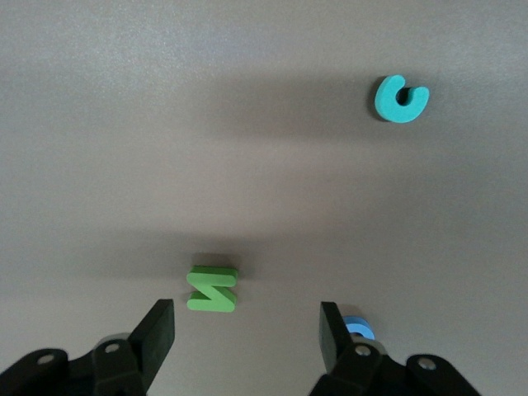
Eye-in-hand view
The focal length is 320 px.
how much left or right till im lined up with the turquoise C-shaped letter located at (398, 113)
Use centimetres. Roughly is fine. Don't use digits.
eight centimetres to the right
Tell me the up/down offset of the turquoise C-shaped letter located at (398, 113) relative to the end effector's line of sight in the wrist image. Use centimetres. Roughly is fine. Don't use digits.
eleven centimetres up
